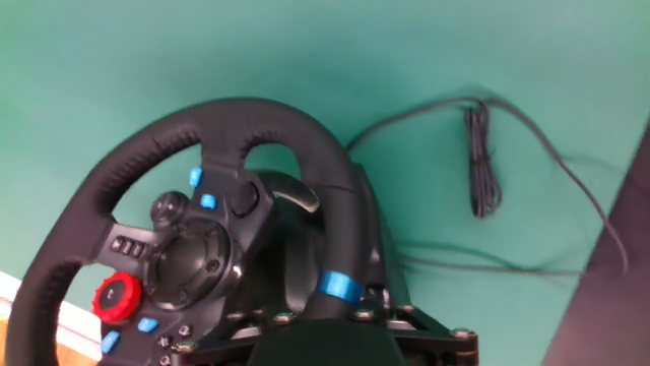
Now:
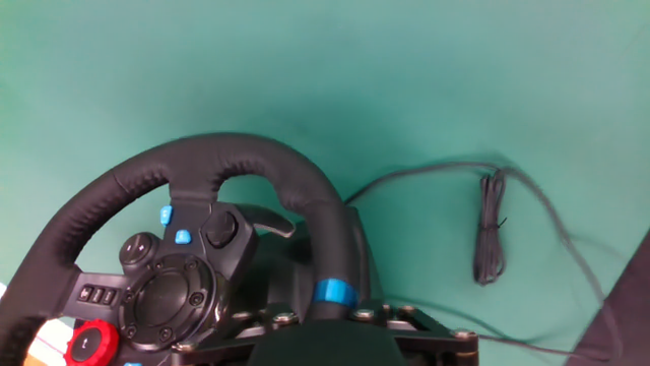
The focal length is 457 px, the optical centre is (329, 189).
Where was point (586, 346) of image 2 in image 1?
[596, 263]
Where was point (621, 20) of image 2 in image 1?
out of view
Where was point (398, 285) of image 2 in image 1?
[404, 227]
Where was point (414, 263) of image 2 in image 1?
[413, 206]
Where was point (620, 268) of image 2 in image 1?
[617, 181]
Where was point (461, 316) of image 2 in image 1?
[466, 252]
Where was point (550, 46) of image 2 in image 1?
out of view
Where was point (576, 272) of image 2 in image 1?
[573, 192]
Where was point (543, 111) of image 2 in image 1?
[518, 35]
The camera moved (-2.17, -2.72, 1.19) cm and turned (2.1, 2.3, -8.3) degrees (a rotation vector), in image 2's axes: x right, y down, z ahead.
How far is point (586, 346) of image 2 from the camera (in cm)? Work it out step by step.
Same point in image 1: (596, 263)
Lens distortion: small
With the camera's turn undone = (596, 263) rotated by (-2.1, -2.3, 8.3) degrees = (560, 315)
Parallax in y = 315 - 346 = -31 px
Pixels from centre = 315 - 189 = 126 px
Depth = (focal length * move down - pixels from centre * move ahead) / parallax = (457 * (-2.72) - 126 * 1.19) / (-31) = (-1243.04 - 149.94) / (-31) = -1392.98 / (-31) = 44.9 cm
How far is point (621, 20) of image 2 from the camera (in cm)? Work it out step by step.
Same point in image 1: out of view, so can't triangulate
Depth ≈ 38.8 cm
